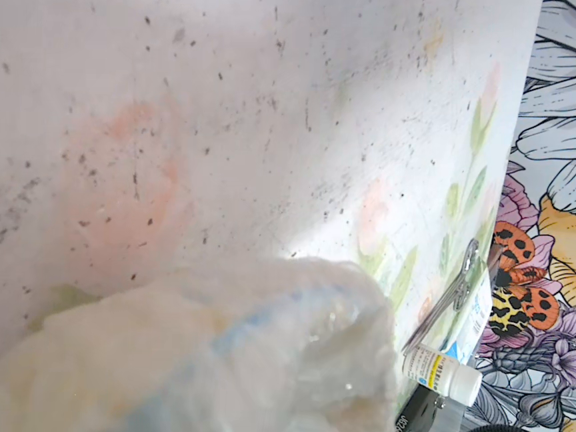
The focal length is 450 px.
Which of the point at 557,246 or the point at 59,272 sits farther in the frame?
the point at 557,246

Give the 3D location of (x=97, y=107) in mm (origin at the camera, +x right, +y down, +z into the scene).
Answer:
(-41, -22, 89)

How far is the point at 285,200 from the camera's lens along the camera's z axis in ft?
0.54

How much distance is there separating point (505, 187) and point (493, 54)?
275mm

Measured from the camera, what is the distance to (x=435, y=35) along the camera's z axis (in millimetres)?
244

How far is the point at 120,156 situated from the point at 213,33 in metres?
0.04

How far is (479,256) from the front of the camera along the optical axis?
0.51 metres

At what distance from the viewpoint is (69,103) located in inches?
3.31

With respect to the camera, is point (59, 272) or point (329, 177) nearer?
point (59, 272)

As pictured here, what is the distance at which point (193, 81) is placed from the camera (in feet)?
0.36

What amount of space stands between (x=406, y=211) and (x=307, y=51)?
0.15 metres

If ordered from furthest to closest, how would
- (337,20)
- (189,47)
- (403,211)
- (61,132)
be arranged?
1. (403,211)
2. (337,20)
3. (189,47)
4. (61,132)

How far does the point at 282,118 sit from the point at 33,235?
0.09 metres

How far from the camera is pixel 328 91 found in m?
0.17

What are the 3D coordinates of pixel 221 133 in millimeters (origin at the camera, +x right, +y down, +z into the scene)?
(-20, -22, 125)

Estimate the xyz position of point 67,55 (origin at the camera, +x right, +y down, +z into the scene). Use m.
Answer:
(-0.044, -0.030, 0.081)

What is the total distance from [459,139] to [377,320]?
0.811ft

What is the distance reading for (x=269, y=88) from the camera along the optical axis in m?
0.14

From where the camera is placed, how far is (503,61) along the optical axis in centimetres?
37.4

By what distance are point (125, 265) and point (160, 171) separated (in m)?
0.02

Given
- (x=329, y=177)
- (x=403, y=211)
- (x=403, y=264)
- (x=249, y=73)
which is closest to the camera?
(x=249, y=73)

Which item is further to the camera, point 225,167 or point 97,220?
point 225,167

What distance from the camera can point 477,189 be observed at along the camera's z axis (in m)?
0.42
